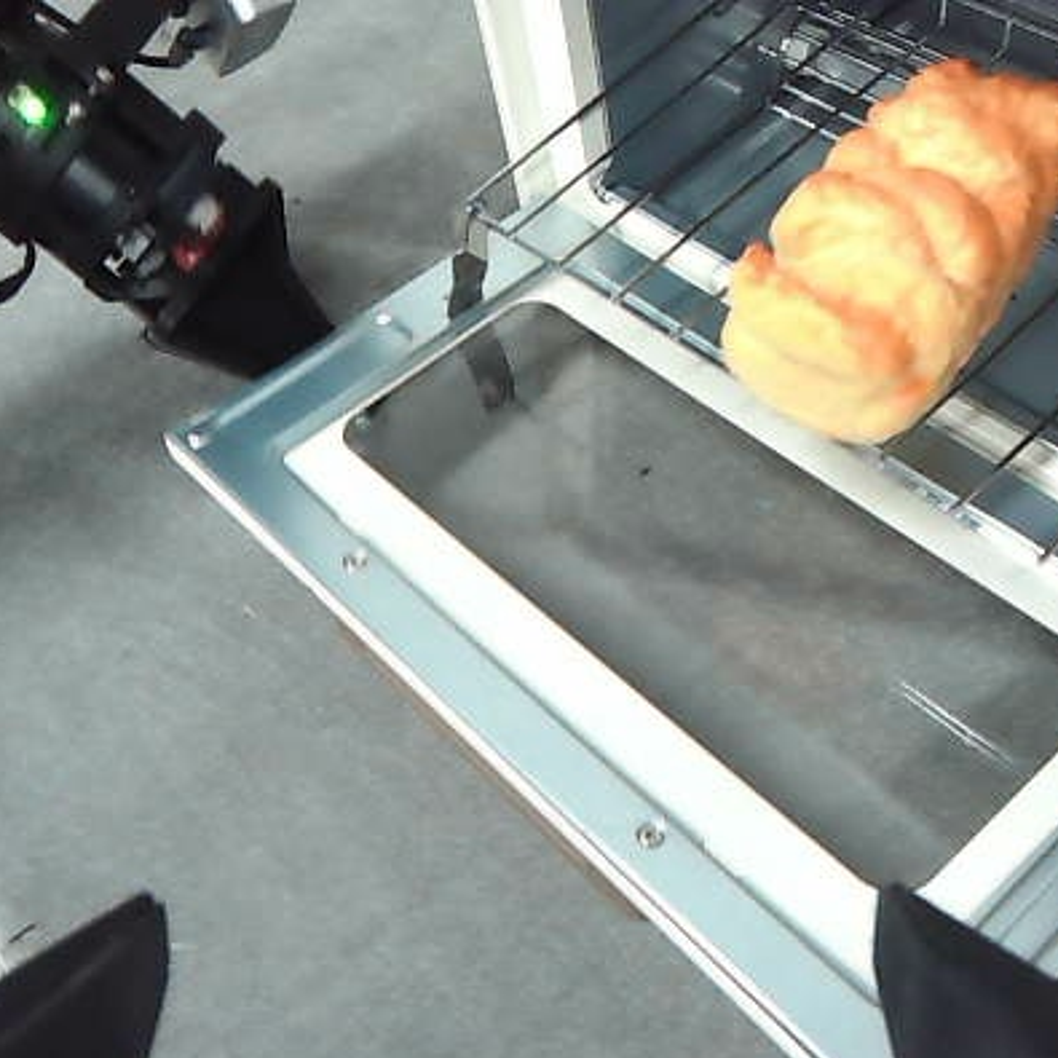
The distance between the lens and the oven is 14.2 in.
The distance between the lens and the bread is 10.8 in.
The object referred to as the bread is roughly 3.9 in long.
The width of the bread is 2.1 in.
